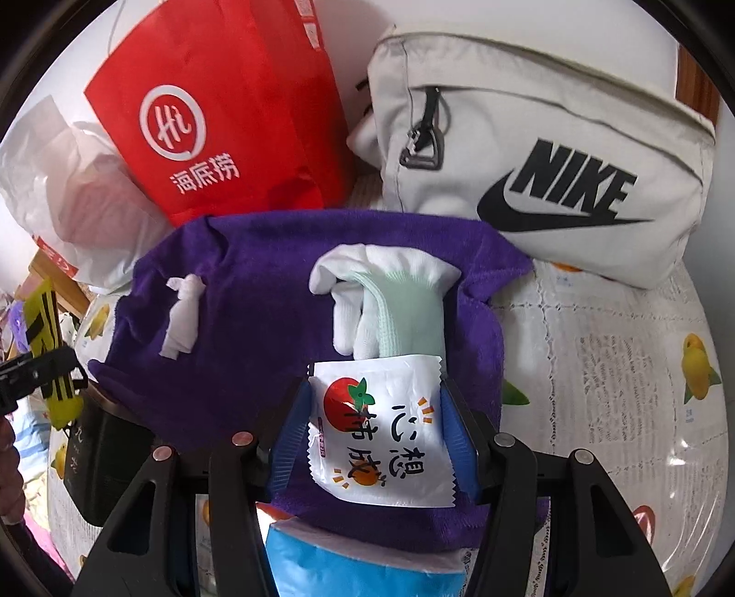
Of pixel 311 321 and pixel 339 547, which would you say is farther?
pixel 311 321

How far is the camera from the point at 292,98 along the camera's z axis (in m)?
0.162

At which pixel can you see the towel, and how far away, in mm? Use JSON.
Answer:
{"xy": [257, 294], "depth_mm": 231}

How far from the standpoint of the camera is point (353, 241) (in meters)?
0.226

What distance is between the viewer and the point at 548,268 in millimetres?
198

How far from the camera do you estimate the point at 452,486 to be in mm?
96

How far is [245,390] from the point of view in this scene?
7.27 inches

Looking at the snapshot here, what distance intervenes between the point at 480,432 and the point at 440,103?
19.5 centimetres

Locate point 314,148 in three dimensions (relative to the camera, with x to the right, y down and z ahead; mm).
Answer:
(-50, -139, 207)

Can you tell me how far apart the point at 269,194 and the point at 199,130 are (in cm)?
9.3

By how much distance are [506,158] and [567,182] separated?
0.044 m

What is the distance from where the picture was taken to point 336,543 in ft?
0.298

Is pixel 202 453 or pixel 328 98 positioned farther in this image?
pixel 328 98

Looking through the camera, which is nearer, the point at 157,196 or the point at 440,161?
the point at 440,161

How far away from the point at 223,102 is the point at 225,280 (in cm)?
16.5

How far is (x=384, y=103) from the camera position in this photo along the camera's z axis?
0.179 meters

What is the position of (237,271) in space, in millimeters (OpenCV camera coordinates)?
(-133, -40, 252)

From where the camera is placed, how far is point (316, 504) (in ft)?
0.377
